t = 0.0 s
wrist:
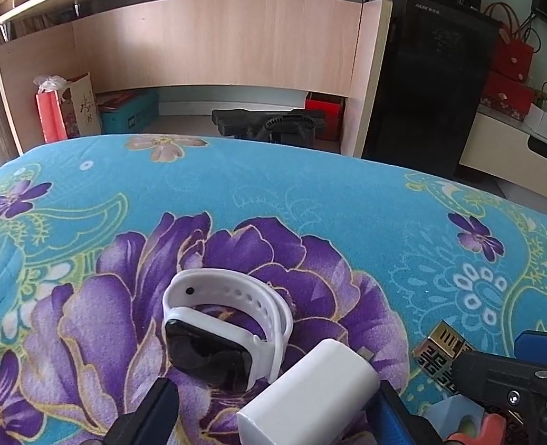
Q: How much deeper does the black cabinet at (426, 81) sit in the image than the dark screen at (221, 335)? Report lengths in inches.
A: about 32.5 in
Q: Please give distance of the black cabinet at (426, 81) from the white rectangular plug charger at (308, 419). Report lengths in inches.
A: about 44.5 in
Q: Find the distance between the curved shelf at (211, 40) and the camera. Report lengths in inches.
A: about 44.1 in
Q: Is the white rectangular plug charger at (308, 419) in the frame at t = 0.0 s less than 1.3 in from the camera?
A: no
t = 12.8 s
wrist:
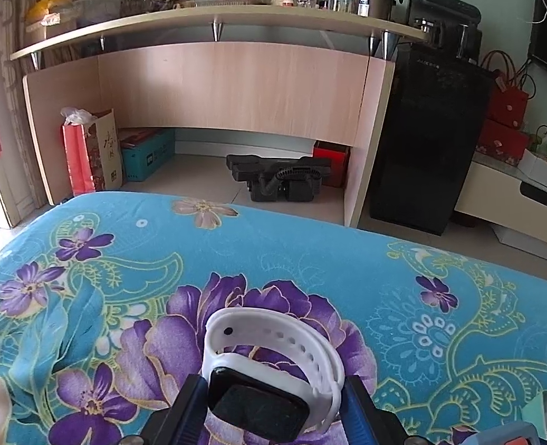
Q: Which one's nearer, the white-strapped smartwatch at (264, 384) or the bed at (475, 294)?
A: the white-strapped smartwatch
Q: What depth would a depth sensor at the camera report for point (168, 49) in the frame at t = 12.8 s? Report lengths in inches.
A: about 48.0 in
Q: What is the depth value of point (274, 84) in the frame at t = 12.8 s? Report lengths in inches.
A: about 49.1 in
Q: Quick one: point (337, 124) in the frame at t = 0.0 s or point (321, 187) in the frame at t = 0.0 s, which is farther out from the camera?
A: point (337, 124) in the frame at t = 0.0 s
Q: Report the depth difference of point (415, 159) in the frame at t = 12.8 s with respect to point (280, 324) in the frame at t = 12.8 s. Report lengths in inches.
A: about 38.7 in
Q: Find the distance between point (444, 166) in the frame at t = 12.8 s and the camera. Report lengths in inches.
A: about 43.1 in
